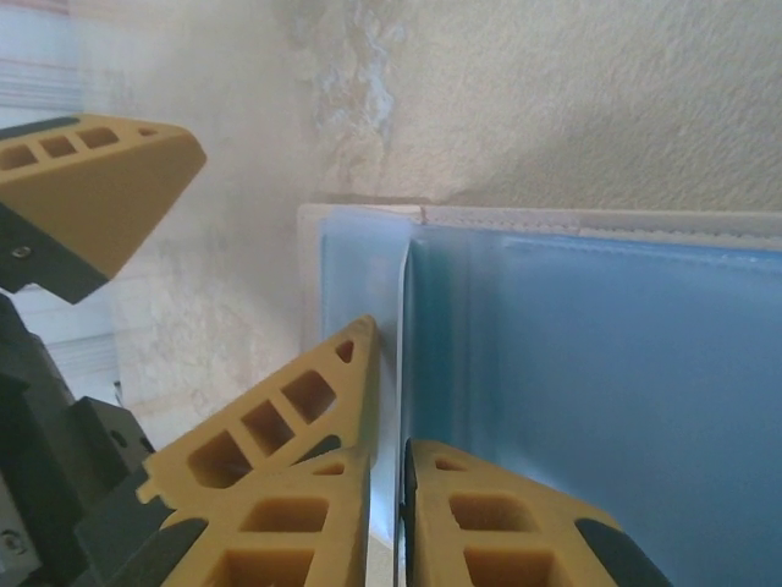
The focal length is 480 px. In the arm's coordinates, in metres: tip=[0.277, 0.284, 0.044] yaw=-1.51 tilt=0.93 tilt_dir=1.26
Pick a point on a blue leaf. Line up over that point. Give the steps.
Blue leaf: pixel (587, 391)
Spot straight below the gripper: (488, 424)
Offset right in the picture ≈ 0.023 m
Offset up in the picture ≈ 0.016 m
Picture right, in the arm's axes = (cos(yaw), sin(yaw)) = (cos(-1.51), sin(-1.51)) = (0.061, -0.998)
Picture up, in the arm's axes = (-sin(yaw), cos(yaw)) = (0.998, 0.061)
Move = offset right * picture right + offset up * picture up = 0.023 * (0.061, -0.998) + 0.016 * (0.998, 0.061) = (0.017, -0.022) m
Goal = tip + move = (0.277, 0.284) + (0.017, -0.022) = (0.294, 0.262) m
Length of the move = sqrt(0.017^2 + (-0.022)^2) = 0.028 m
Lined up before moving (within 0.02 m)? 0.028 >= 0.02, so no
